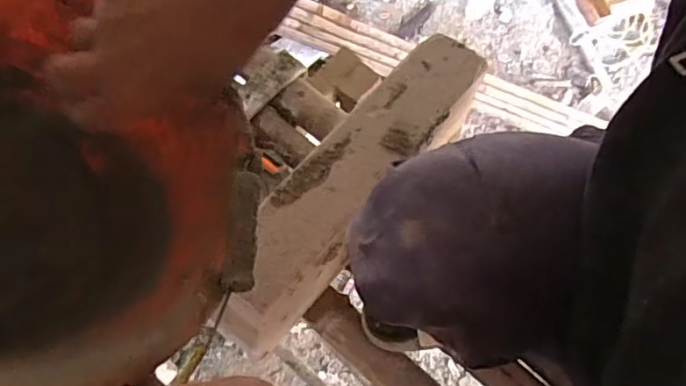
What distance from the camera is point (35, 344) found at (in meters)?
0.446

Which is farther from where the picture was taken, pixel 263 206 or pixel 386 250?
pixel 263 206

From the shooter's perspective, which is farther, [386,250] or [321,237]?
[321,237]

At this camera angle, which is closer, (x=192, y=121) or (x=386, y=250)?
(x=386, y=250)

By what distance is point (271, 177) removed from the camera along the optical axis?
677 millimetres

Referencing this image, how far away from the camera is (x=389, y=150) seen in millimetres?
538

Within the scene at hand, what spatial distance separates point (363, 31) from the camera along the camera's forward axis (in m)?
2.464

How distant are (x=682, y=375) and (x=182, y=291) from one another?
27.9 cm

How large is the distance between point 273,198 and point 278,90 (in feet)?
0.924

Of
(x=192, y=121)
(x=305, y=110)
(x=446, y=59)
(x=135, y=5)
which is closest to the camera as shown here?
(x=135, y=5)

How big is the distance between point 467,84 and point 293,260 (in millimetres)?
246

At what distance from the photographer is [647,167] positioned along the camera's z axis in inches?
11.28

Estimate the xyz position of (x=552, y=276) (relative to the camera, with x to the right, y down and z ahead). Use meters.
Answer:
(0.128, 0.051, 0.340)

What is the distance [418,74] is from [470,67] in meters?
0.053

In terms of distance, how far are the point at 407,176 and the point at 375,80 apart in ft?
1.783

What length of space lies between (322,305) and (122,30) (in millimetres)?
460

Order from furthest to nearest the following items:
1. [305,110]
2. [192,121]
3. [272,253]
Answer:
[305,110] → [272,253] → [192,121]

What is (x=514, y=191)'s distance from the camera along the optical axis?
320mm

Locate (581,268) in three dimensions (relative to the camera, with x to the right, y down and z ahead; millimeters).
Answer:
(146, 46, 341)

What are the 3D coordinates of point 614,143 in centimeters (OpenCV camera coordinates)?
(14.7, -2.7, 30.1)

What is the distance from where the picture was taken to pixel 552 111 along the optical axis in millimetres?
2589

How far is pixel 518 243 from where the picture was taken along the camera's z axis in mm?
320

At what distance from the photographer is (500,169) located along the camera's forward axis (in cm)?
32.4
